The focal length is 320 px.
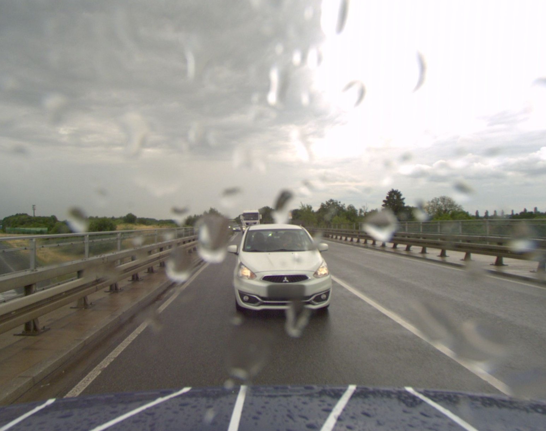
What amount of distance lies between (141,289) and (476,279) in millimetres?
8576

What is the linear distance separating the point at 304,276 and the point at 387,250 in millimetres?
12261

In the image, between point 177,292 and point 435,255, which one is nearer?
point 177,292

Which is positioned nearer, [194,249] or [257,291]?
[257,291]

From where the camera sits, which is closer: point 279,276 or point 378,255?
point 279,276

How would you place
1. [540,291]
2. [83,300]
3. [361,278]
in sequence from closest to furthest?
[83,300]
[540,291]
[361,278]

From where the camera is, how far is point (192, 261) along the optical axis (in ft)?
44.0

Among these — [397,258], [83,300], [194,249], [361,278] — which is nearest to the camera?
[83,300]

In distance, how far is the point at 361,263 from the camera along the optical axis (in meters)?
12.3

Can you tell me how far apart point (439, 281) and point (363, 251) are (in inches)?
317

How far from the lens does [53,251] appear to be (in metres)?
6.01

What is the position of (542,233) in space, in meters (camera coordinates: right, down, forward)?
(32.50, 2.22, 42.30)

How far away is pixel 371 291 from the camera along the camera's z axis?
7629 millimetres

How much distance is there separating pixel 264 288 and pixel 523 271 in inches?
331

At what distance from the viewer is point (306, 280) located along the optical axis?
5293mm

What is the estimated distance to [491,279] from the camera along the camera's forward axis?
8741 millimetres

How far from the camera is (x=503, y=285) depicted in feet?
26.2

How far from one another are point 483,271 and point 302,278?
697cm

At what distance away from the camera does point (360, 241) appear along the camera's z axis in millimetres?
21714

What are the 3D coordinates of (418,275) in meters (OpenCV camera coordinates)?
(4.15, 1.74, 9.66)

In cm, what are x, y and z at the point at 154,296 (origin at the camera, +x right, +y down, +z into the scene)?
(-267, 182, 691)

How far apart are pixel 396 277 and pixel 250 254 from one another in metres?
4.62

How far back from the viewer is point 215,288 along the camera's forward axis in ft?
26.1
